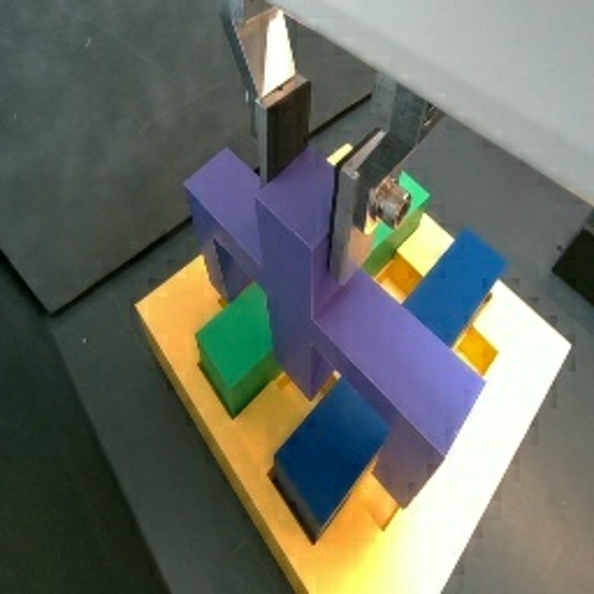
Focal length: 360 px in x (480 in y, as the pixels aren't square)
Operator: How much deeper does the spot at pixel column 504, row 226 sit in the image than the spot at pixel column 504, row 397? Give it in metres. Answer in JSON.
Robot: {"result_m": 0.153}
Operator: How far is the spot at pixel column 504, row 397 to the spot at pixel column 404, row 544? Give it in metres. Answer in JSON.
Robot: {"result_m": 0.106}
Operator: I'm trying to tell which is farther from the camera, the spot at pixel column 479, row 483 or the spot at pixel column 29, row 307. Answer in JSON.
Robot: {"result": "spot at pixel column 29, row 307"}
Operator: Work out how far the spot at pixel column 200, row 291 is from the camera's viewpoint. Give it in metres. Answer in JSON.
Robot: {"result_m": 0.271}
